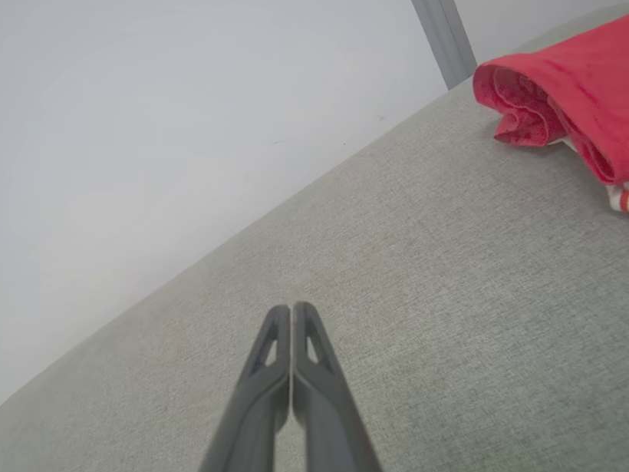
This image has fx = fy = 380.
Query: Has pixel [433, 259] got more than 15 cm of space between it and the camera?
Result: Yep.
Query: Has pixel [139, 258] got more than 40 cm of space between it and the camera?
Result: Yep.
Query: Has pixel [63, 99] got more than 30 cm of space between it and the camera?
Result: Yep.
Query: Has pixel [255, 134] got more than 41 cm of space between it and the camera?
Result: Yep.
